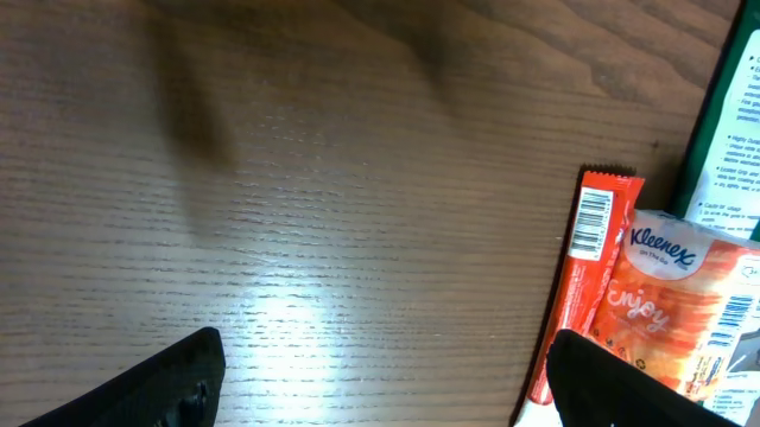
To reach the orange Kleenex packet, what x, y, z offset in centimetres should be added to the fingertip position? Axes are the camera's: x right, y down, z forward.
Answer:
[13.1, 0.5, 7.1]
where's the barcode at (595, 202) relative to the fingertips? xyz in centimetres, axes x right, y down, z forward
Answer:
[9.9, -3.9, 8.2]
